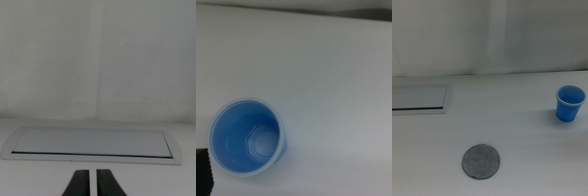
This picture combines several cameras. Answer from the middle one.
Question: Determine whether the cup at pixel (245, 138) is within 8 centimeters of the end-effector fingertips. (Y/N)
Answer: N

